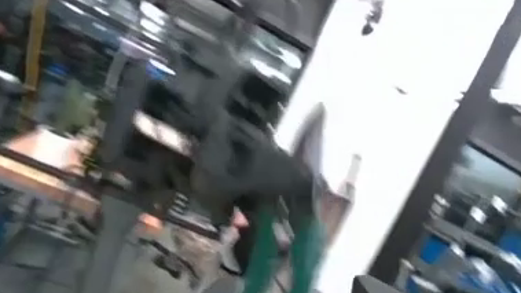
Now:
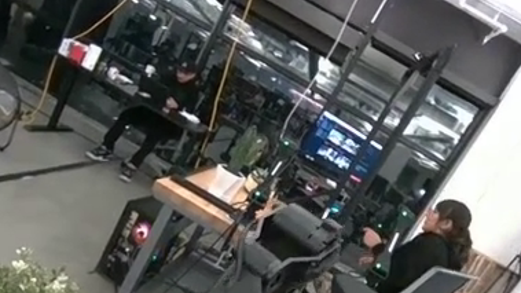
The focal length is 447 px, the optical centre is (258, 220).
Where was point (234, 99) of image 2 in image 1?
[57, 52]
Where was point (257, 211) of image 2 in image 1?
[95, 173]
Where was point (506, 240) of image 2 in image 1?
[337, 171]
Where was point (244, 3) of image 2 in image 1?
out of view
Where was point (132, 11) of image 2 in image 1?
out of view
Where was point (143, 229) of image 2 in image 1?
out of view
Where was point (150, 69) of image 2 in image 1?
out of view
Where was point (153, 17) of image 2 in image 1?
out of view
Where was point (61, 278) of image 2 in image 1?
out of view
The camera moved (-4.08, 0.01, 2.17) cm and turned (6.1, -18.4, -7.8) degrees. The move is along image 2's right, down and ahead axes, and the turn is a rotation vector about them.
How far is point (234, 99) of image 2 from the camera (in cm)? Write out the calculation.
Match in image 1: (57, 52)
Lens distortion: small
Corrected for the turn = (57, 52) rotated by (-6.1, 18.4, 7.8) degrees = (234, 101)
Parallax in y = 101 - 99 = 2 px, too small to triangulate
Depth: about 468.4 cm
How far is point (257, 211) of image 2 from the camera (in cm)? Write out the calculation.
Match in image 1: (95, 173)
Lens distortion: small
Corrected for the turn = (95, 173) rotated by (-6.1, 18.4, 7.8) degrees = (250, 212)
Parallax in x = 250 - 257 = -7 px, too small to triangulate
Depth: about 205.5 cm
